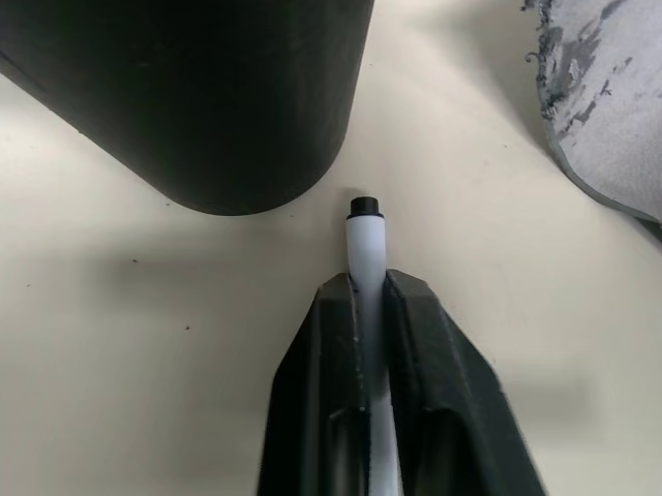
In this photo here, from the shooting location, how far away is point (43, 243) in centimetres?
10.4

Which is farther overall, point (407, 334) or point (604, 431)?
point (604, 431)

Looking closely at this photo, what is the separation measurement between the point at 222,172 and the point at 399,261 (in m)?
0.049

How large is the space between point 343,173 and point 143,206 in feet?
0.176

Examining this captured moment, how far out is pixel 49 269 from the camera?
103 millimetres

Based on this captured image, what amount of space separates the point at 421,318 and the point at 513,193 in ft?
0.196

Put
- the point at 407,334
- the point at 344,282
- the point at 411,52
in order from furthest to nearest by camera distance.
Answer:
the point at 411,52 → the point at 344,282 → the point at 407,334

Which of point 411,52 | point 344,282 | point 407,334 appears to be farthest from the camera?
point 411,52

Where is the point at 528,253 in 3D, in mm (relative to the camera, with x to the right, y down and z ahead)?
(52, 1, 108)

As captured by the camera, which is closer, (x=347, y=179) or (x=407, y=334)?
(x=407, y=334)

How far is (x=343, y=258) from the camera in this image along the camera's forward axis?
10.4cm

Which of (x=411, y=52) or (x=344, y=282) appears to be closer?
(x=344, y=282)

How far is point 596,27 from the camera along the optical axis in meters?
0.094

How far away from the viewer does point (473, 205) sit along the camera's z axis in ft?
0.361

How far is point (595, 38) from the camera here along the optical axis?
3.79 inches

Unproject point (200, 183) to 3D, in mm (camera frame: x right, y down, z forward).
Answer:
(-27, -14, 85)

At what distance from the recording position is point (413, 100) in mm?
117

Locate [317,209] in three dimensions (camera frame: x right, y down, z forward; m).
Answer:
(-0.004, -0.011, 0.107)

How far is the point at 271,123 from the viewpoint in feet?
0.231

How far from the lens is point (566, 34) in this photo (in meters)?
0.092

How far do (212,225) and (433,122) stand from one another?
0.221 feet

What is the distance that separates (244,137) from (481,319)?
72mm

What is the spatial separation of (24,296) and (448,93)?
0.412 ft
